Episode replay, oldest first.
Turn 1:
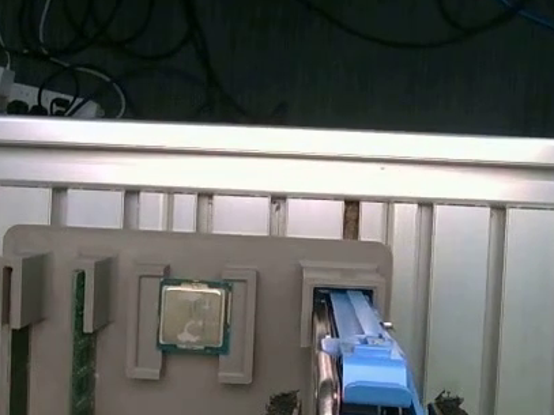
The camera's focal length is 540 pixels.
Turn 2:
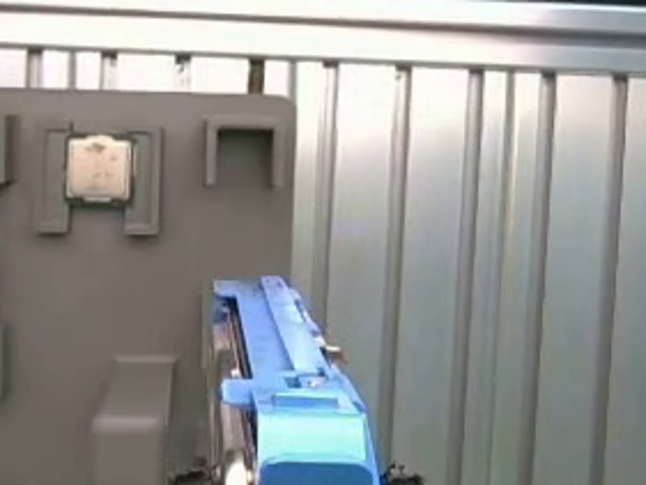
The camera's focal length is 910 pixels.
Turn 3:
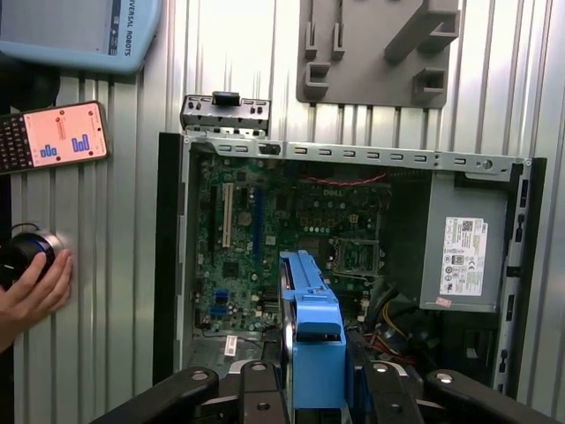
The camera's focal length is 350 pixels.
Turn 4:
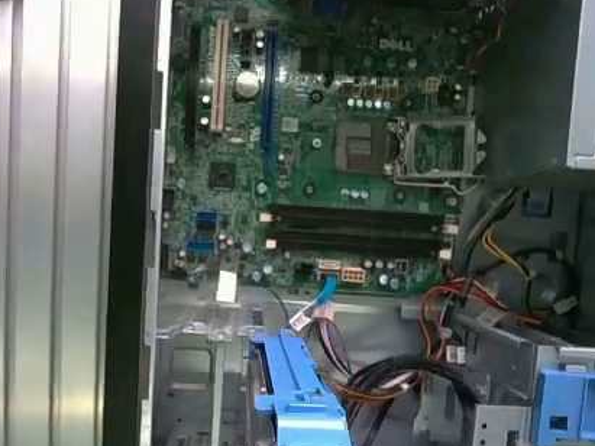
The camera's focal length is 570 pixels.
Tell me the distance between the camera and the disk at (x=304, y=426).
14.3 cm

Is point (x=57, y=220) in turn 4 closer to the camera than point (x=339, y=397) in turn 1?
no

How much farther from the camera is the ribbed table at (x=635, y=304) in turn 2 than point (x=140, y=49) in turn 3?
8.7 cm

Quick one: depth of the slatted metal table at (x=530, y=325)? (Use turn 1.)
28.5 cm

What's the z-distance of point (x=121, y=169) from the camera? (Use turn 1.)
29.7 cm

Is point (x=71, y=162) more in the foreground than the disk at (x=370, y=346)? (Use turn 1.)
no

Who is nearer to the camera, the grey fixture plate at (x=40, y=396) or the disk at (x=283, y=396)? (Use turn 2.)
the disk

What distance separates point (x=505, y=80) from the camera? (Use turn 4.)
43.8 cm

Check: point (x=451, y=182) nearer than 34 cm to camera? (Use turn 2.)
no

